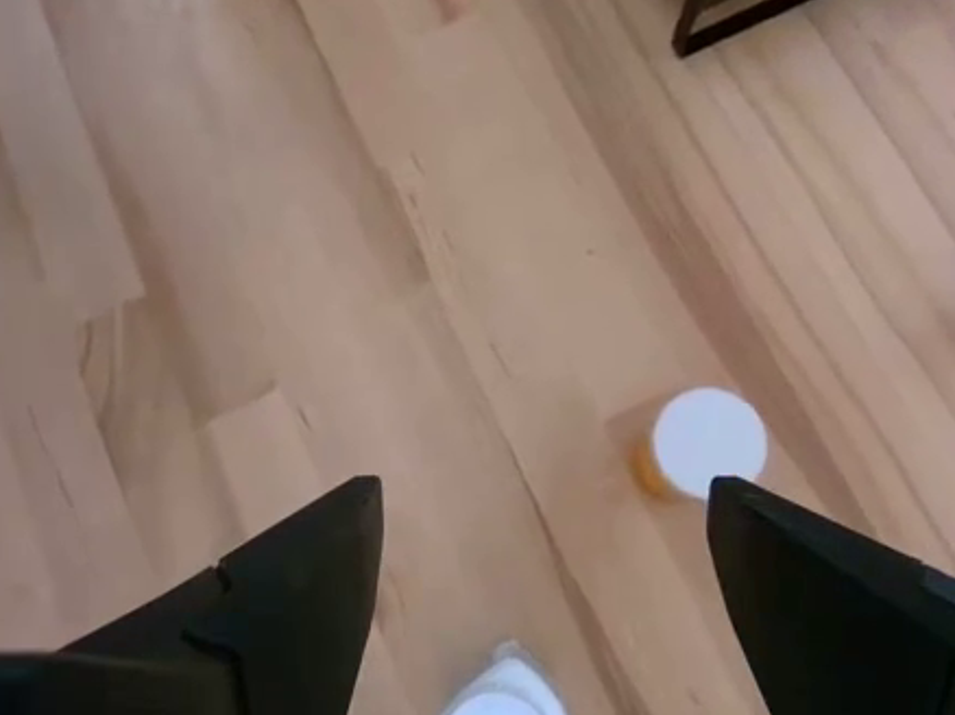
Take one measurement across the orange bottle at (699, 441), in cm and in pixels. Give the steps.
Physical size ≈ 4.5 cm
Endpoints: (699, 386), (699, 500)
Size in pixels = 500 - 386 = 114 px
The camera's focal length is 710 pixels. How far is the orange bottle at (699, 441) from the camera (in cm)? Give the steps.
Distance = focal length × physical size / size in pixels = 710 × 4.5 / 114 = 28.0 cm
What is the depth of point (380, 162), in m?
0.39
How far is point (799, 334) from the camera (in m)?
0.36
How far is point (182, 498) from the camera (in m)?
0.35
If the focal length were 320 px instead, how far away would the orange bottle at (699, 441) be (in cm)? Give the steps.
Distance = focal length × physical size / size in pixels = 320 × 4.5 / 114 = 12.6 cm
